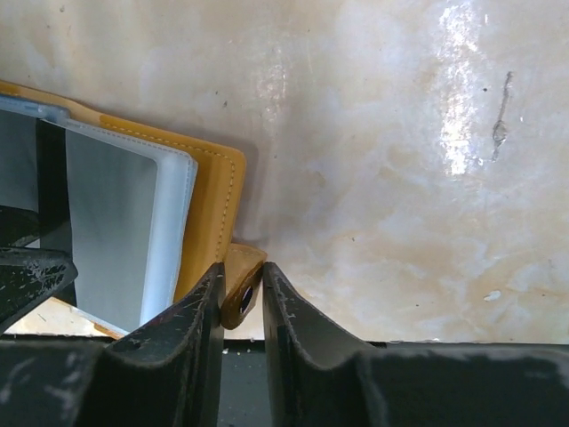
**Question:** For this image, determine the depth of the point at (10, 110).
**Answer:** 14.3 cm

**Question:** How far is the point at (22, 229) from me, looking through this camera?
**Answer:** 15.4 cm

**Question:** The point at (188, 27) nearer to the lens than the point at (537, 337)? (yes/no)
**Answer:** yes

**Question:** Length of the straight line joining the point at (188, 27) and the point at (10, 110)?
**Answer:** 8.0 cm

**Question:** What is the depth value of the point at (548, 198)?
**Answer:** 13.6 cm

